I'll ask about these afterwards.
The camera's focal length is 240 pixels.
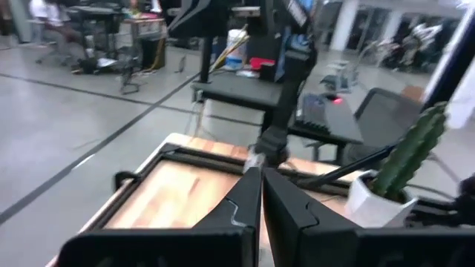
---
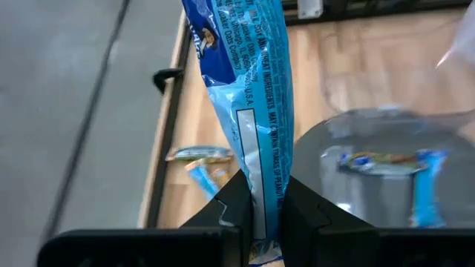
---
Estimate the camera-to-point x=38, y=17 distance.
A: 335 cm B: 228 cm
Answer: B: 228 cm
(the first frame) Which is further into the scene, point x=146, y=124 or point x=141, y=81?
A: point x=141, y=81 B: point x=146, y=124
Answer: A: point x=141, y=81
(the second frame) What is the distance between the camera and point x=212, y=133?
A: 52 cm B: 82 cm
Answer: A: 52 cm
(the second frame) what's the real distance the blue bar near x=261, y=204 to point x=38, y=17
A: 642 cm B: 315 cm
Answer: B: 315 cm
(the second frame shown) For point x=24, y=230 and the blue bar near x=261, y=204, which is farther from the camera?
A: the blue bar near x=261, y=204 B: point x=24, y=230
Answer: B: point x=24, y=230
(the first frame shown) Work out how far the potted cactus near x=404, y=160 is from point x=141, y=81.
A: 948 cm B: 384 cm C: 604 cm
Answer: B: 384 cm
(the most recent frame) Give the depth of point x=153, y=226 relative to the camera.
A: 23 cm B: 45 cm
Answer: B: 45 cm
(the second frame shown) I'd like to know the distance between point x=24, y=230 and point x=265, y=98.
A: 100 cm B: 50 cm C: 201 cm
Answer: C: 201 cm
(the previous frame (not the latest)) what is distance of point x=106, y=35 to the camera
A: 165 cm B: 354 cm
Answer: B: 354 cm
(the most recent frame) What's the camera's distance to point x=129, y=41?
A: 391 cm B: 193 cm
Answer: B: 193 cm
